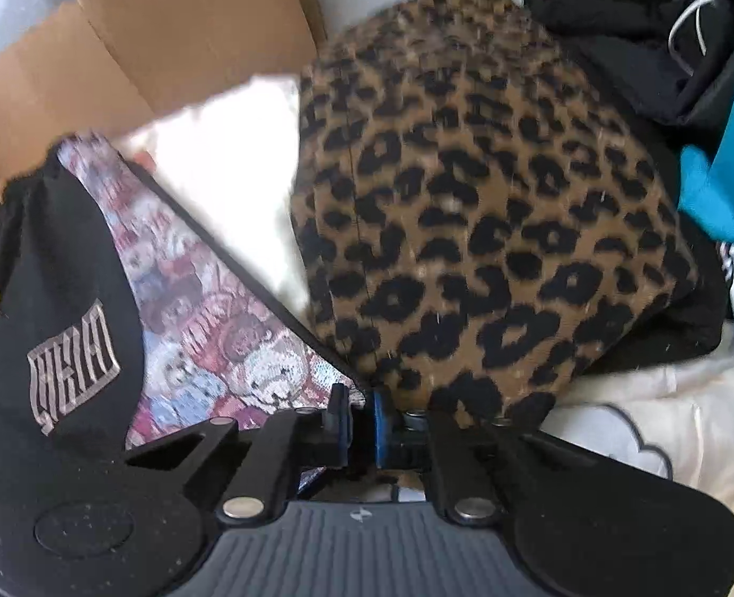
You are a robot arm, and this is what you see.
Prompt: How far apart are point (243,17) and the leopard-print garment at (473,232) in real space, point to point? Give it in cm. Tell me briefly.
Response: Roughly 33.3 centimeters.

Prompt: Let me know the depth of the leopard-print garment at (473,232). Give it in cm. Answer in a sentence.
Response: The camera is 17.9 centimeters from the leopard-print garment at (473,232).

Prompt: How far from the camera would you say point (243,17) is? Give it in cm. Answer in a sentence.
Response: I'd estimate 30.9 centimeters.

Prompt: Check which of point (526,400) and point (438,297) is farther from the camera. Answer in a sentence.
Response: It would be point (438,297).

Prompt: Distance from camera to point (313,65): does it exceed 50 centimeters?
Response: no

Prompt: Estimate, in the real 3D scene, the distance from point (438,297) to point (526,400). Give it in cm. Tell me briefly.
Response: Roughly 6.3 centimeters in a straight line.

